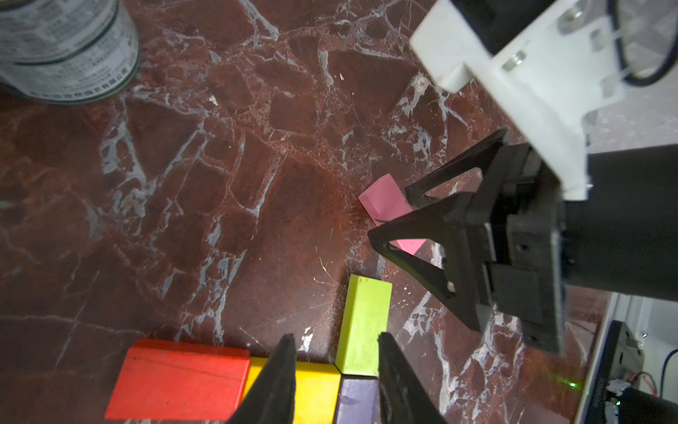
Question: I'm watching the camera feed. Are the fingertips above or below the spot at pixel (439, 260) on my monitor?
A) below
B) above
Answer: A

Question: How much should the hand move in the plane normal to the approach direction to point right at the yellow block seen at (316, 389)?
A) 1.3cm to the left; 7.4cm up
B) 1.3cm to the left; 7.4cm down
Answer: B

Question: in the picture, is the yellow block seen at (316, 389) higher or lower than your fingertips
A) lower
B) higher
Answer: A

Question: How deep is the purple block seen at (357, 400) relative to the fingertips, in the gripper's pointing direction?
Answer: 2.6cm

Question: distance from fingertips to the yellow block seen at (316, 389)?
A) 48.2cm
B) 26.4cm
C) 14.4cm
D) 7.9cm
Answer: D

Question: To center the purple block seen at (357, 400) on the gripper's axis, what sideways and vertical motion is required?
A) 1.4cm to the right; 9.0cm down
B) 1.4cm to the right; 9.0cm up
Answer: A

